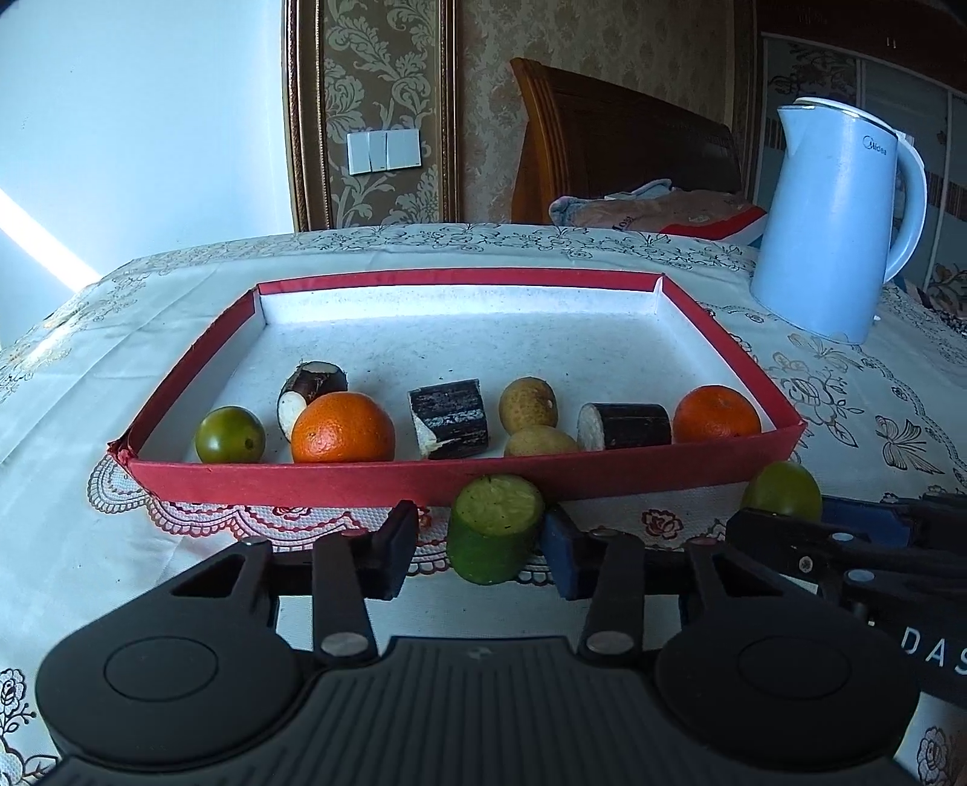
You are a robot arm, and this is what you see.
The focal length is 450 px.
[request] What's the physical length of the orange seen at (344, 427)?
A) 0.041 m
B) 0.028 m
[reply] A)
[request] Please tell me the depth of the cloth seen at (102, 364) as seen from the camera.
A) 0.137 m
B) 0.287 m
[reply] B)
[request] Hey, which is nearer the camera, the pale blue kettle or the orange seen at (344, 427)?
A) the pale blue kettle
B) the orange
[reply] B)
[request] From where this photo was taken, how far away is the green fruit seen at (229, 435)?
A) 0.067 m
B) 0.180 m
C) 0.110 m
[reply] B)
